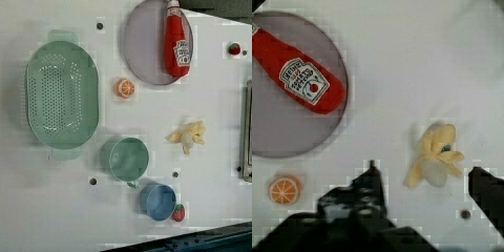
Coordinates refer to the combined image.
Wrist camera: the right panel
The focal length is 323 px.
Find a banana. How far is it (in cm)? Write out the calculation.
Position in the image: (435, 155)
Edges: (423, 134), (440, 186)
Apparent size = sqrt((440 - 423)**2 + (186 - 134)**2) = 55 px
True size ~ 9.6 cm
Depth = focal length * true size / apparent size = 323 * 9.6 / 55 = 56.4 cm
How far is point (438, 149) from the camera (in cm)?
56.7
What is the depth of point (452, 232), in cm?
56.8
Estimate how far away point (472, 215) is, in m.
0.570
